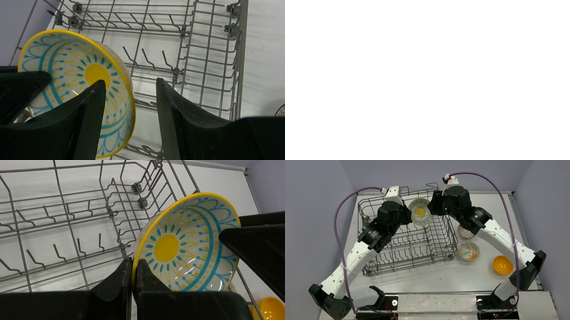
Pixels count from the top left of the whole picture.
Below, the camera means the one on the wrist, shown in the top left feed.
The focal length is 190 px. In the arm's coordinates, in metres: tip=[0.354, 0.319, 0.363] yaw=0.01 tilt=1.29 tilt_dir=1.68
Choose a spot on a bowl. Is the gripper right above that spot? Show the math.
Bowl: pixel (78, 71)
Spot straight below the gripper: (182, 118)
Gap right in the picture ≈ -0.069 m
Gap up in the picture ≈ 0.025 m
Picture right, in the arm's axes = (cos(yaw), sin(yaw)) = (cos(0.01), sin(0.01)) = (1.000, 0.010)
Picture up, in the arm's axes = (-sin(yaw), cos(yaw)) = (-0.010, 1.000)
Move = gap right × picture right + gap up × picture up = -0.069 × (1.000, 0.010) + 0.025 × (-0.010, 1.000) = (-0.069, 0.024) m
Target = tip + move = (0.354, 0.319) + (-0.069, 0.024) = (0.285, 0.343) m
Distance to move = √((-0.069)² + 0.024²) = 0.073 m
Lined up (within 0.02 m)? 0.073 ≥ 0.02, so no
